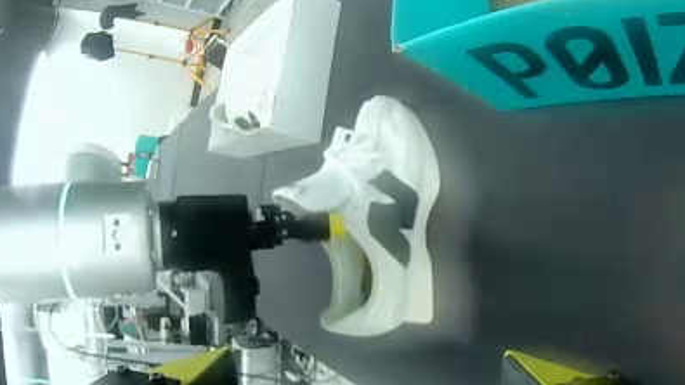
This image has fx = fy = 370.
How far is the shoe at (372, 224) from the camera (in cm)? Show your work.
Physical size ≈ 24.1 cm
Endpoints: (337, 128), (409, 322)
Size in the image = √((409 − 337)² + (322 − 128)²) = 207 px
Distance = focal length × physical size ÷ size in the image = 370 × 24.1 ÷ 207 = 43.1 cm
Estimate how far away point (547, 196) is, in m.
0.318
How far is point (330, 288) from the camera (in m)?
0.569
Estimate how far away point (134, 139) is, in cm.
390.2
